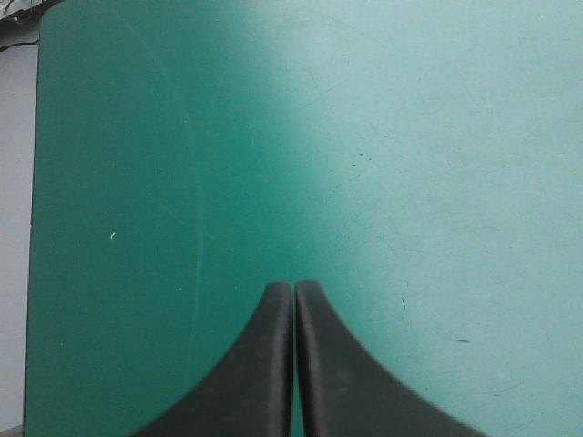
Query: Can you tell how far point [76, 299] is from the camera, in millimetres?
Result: 441mm
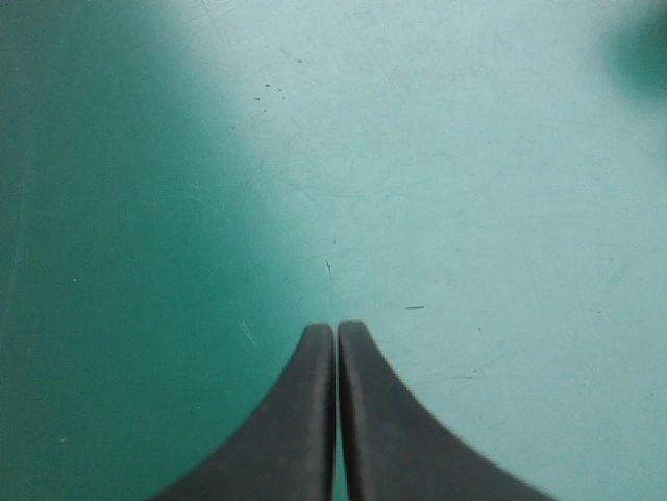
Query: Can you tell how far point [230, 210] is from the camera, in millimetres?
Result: 304mm
